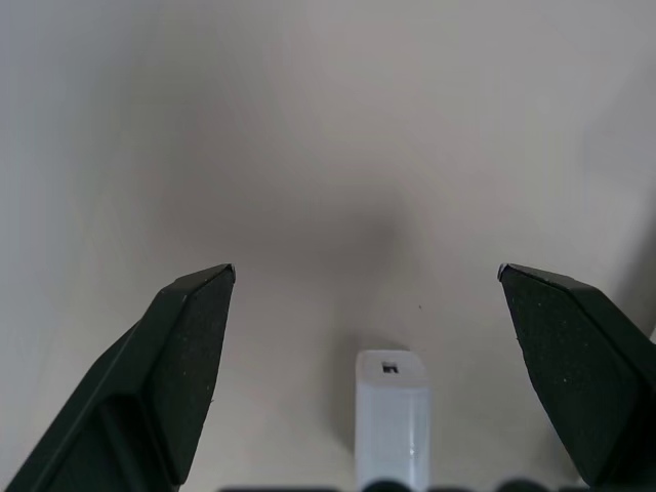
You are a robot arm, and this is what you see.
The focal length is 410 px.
Query: From the camera, how far is the surface at (579, 356)?
Result: 7.1 centimetres
Query: The surface at (412, 383) closer than 20 centimetres to the lens?
Result: yes
Query: How far is the surface at (411, 409) from me, looking through this camera?
Result: 11.7 centimetres
Query: Is the separation between the surface at (361, 324) and the camera under 20 centimetres?
Result: yes
